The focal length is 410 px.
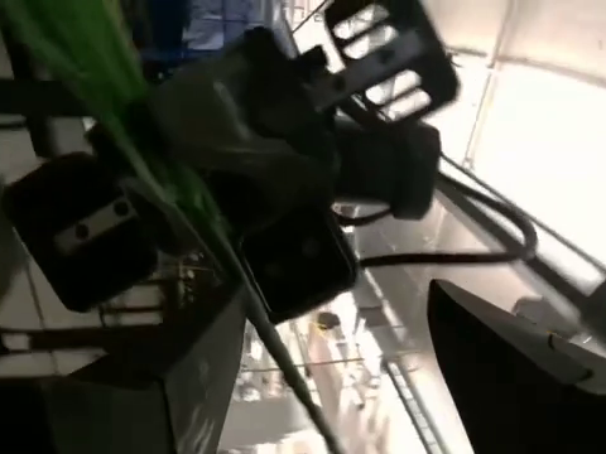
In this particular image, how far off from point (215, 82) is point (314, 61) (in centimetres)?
6.4

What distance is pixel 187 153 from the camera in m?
0.110

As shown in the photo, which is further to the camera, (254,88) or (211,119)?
(254,88)

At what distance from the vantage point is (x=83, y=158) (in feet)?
0.580

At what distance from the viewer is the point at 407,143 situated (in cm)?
22.9

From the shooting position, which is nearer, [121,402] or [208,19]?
[121,402]

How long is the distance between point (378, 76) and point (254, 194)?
73 millimetres

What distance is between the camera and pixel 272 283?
19.3 cm

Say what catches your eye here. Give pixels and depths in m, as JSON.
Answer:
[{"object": "stem", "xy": [163, 189], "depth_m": 0.105}]

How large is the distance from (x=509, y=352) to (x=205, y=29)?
116.3 cm

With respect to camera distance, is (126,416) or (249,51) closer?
(126,416)

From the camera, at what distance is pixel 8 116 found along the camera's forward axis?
1.689ft

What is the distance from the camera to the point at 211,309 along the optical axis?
84 mm

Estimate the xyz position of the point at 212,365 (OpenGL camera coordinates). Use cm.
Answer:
(-1.7, -2.6, -7.8)

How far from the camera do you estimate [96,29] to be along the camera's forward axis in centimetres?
9.3

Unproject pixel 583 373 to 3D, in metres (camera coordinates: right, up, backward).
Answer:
(0.042, -0.022, -0.060)

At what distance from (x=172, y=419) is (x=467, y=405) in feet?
0.194

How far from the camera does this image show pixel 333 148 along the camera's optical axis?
0.159 meters
